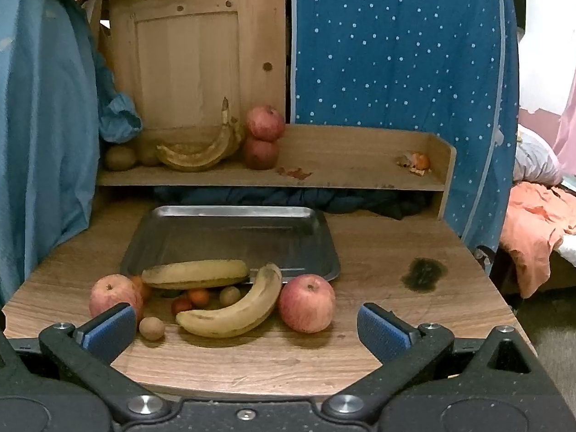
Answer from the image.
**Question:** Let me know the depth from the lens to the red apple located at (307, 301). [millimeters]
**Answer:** Approx. 350mm.

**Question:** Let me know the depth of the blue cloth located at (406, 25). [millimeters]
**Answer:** Approx. 512mm.

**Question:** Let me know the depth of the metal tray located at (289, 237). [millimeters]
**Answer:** Approx. 541mm.

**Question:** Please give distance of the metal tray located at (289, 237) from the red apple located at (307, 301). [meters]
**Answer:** Approx. 0.201m.

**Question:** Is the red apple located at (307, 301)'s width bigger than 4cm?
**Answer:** Yes.

